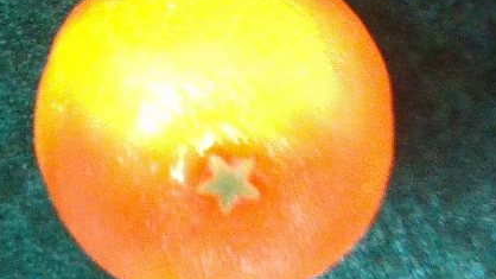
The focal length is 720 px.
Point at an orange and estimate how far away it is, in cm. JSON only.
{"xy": [212, 125], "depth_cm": 13.0}
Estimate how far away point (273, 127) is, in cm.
13.0
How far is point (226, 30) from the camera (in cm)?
13.1
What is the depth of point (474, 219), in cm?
20.1
